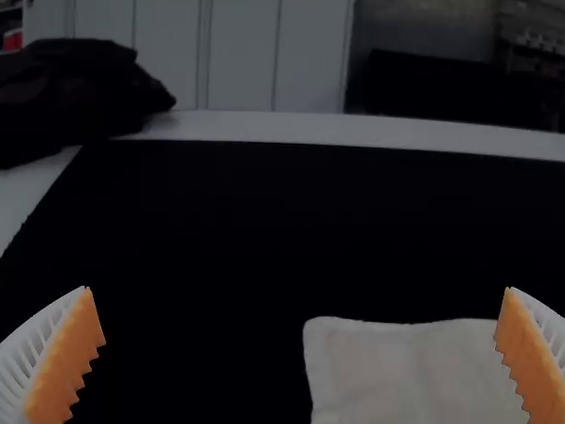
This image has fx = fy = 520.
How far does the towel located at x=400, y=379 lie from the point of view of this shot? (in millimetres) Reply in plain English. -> The distance from the camera to the towel located at x=400, y=379 is 382 millimetres.
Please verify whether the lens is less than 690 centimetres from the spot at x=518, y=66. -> yes
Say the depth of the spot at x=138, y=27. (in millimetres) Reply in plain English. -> The spot at x=138, y=27 sits 3080 millimetres from the camera.
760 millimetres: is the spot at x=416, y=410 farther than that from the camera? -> no
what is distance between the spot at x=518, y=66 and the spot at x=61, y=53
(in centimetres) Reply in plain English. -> A string stretched from the spot at x=518, y=66 to the spot at x=61, y=53 would measure 366.5 centimetres.
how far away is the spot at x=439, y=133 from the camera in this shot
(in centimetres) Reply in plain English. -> The estimated depth of the spot at x=439, y=133 from the camera is 103.5 centimetres.
